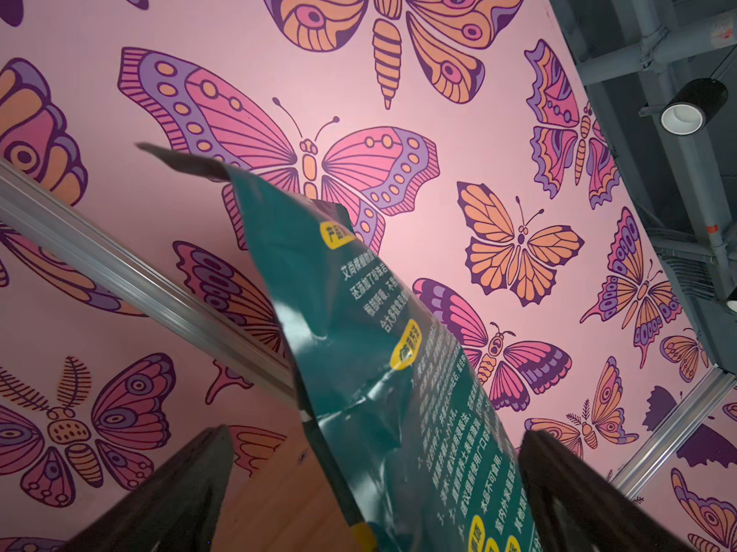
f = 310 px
1. What's the range from the camera to the spot at (558, 219), in cm?
46.7 centimeters
2. What's the range from the camera to the spot at (595, 309), in cm?
53.8 centimeters
3. What's the range from the camera to the spot at (354, 163), in cm?
34.3 centimeters
4. What's the range from the camera to the spot at (418, 89), in cm?
34.8 centimeters
